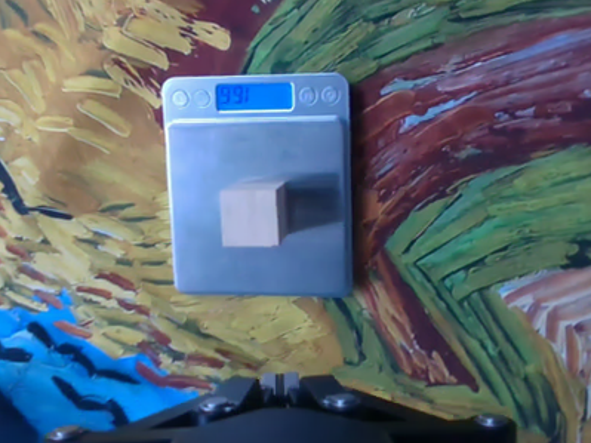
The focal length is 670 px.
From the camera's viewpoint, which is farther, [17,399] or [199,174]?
[17,399]

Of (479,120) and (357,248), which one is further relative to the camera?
(357,248)

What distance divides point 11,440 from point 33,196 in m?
0.162

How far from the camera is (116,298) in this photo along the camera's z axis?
41.3 centimetres

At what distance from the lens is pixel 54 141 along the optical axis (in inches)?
15.60

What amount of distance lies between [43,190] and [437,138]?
0.234 meters

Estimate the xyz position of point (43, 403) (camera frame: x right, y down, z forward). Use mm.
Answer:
(-161, 116, 434)

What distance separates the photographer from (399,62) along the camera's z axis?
363 millimetres

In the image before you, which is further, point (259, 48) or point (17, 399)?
point (17, 399)

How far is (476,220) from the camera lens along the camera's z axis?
0.372m

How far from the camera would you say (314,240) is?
1.227ft

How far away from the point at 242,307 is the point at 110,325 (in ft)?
0.279

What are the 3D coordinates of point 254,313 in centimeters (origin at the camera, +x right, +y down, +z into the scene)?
(-2.5, 5.5, 40.1)

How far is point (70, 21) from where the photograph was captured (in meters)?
0.381

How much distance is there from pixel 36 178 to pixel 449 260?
24.9cm

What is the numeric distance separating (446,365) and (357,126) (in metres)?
0.147

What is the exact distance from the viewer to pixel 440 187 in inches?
14.62

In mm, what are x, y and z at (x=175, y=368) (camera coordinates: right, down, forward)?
(-74, 90, 416)

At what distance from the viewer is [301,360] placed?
0.402 metres

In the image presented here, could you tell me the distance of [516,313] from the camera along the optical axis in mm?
379

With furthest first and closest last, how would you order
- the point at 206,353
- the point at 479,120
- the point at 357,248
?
the point at 206,353
the point at 357,248
the point at 479,120

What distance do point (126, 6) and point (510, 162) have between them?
0.754 ft

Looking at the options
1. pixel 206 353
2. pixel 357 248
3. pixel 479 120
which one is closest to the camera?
pixel 479 120
